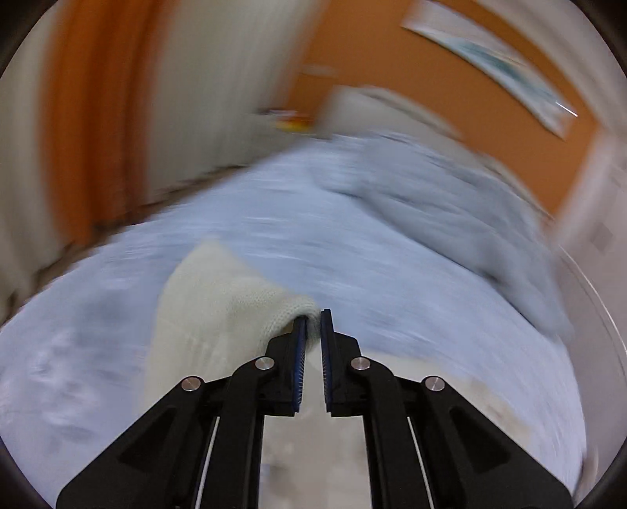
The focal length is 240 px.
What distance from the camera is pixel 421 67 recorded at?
3.820 feet

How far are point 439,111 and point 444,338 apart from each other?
157.4 cm

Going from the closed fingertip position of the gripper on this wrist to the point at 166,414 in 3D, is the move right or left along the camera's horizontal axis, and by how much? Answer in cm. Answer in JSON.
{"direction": "left", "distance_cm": 4.2}

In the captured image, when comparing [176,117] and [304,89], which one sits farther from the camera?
[304,89]

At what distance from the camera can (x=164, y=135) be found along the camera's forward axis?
849 mm

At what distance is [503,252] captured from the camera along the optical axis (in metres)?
0.684

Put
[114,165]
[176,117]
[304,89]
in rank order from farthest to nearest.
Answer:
[304,89] → [176,117] → [114,165]

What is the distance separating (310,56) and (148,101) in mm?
1331

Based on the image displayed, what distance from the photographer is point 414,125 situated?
1231 mm

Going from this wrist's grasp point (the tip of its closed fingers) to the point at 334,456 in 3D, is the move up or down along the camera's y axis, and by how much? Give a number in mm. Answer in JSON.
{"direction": "down", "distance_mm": 187}

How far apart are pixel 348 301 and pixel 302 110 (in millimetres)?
1690

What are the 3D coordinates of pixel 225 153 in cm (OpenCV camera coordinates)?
(-56.1, -65.2, 138.1)

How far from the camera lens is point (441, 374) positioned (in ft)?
1.124

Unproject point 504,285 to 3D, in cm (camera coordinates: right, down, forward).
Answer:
(72.9, 11.5, 70.4)

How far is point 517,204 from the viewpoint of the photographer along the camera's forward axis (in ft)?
3.650

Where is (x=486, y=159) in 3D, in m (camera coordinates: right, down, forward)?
(1.209, -0.668, 1.265)

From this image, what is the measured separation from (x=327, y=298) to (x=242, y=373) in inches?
12.82

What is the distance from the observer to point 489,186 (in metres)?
1.104

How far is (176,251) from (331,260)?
286 mm

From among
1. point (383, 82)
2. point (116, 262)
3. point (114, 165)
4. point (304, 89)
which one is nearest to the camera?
point (116, 262)

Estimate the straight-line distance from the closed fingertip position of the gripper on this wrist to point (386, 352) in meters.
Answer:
0.269

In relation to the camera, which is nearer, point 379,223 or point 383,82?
point 379,223

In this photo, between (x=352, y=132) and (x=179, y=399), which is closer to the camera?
(x=179, y=399)

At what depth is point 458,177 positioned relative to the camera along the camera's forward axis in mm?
1090

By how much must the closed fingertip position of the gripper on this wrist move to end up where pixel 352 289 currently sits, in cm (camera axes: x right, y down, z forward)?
(7.3, 2.7, 30.0)

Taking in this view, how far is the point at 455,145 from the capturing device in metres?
1.259

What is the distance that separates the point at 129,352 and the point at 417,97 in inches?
73.67
